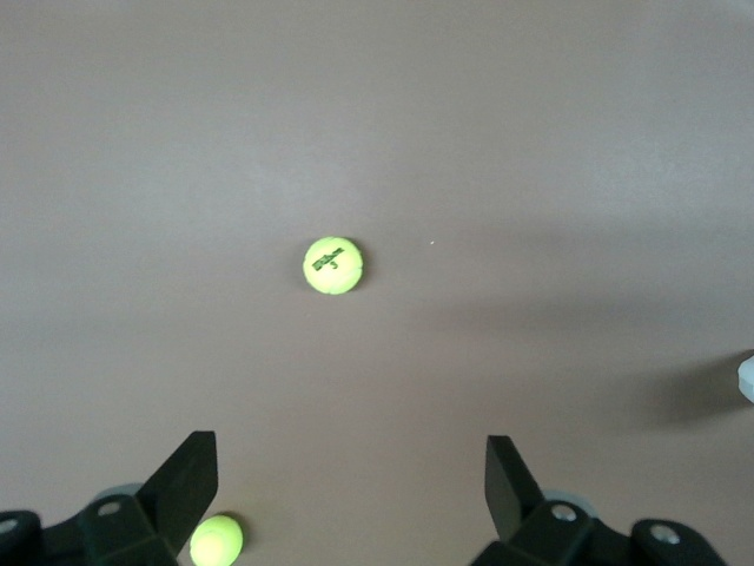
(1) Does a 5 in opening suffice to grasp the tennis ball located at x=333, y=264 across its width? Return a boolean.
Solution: True
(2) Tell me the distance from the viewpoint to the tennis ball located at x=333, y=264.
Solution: 52 cm.
